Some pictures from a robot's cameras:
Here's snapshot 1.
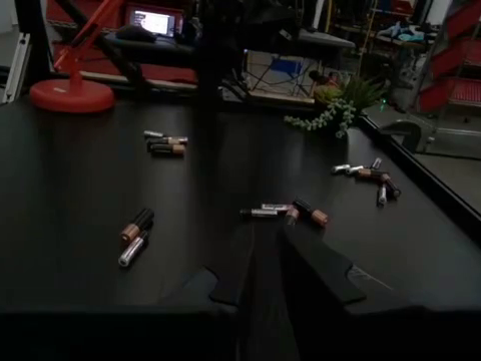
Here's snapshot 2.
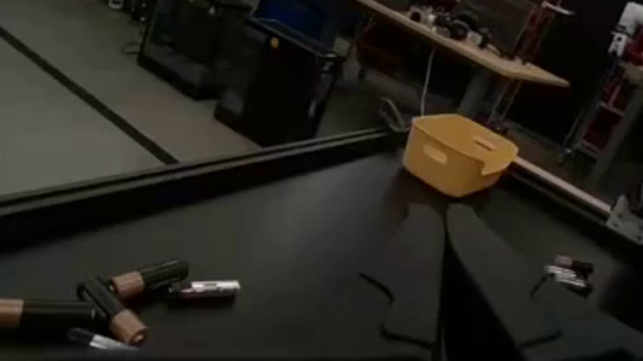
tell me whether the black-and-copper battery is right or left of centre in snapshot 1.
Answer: right
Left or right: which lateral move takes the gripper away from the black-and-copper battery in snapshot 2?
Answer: right
